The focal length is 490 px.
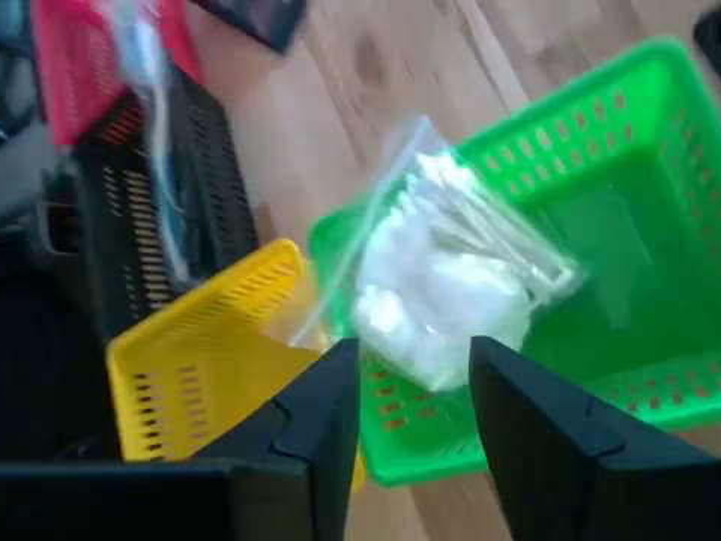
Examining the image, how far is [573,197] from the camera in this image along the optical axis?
20.9 centimetres

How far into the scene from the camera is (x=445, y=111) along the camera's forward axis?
0.25 metres

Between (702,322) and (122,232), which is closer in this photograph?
(702,322)

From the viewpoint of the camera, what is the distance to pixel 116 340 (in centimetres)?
28.7

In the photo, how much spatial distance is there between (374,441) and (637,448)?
0.14 meters

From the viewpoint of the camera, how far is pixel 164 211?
1.049 ft

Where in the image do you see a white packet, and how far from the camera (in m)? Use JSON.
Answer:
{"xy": [449, 278], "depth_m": 0.182}

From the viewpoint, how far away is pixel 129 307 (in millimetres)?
330

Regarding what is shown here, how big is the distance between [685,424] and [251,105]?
302 millimetres

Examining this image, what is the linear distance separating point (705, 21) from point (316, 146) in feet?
0.67

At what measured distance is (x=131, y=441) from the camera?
285 millimetres

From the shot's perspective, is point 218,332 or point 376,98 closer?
point 376,98

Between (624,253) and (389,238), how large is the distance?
0.325 ft

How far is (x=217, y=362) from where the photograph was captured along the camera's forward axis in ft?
1.04

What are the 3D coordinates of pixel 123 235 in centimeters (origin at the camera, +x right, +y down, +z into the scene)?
(-16.6, -2.5, 34.5)

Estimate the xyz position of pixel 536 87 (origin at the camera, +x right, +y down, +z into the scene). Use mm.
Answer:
(84, -87, 228)

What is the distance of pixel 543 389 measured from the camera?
0.250 feet

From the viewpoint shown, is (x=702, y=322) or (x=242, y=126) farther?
(x=242, y=126)
